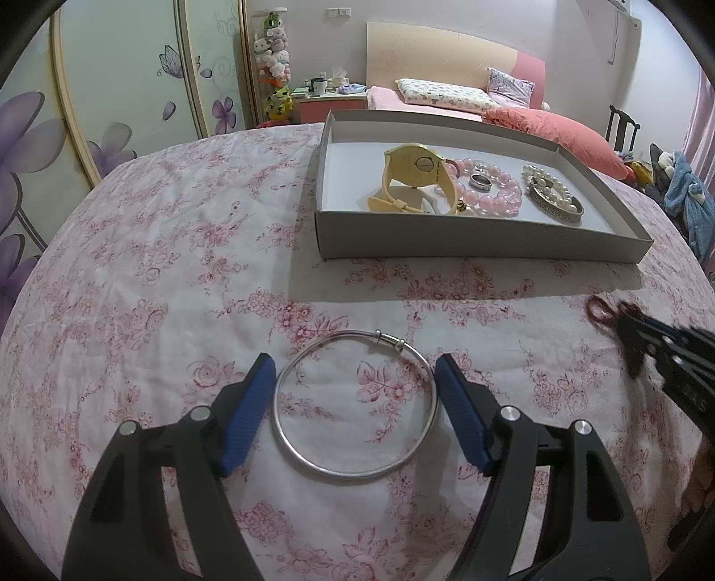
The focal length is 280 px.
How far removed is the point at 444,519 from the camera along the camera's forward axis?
7.9 centimetres

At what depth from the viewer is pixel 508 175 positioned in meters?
0.22

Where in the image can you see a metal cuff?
(559,212)

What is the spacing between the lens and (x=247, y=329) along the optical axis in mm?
134

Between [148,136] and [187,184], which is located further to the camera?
[148,136]

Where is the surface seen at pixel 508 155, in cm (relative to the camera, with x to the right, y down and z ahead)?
(19.6, -17.5, 28.3)

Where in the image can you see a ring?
[481,181]

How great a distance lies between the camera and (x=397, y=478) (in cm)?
9.2

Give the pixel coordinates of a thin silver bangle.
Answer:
(355,405)

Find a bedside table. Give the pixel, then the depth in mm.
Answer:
[333, 101], 1481 mm

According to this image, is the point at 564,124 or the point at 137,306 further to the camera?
the point at 564,124

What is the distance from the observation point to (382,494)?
0.286 ft

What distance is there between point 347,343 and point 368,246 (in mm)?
57

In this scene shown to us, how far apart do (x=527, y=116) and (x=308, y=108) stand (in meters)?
1.34

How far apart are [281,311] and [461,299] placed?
0.10 metres

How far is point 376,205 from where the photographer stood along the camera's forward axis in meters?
0.17

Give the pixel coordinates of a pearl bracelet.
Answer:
(552, 188)

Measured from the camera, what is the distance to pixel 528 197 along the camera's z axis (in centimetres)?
21.9

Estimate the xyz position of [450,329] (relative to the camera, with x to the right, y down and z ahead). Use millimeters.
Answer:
(48, 19, 135)

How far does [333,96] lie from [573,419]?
1.92 meters

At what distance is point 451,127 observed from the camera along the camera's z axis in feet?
0.90

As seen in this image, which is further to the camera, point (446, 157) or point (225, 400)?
point (446, 157)

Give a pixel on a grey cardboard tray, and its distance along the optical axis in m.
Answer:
(447,237), 0.150 m
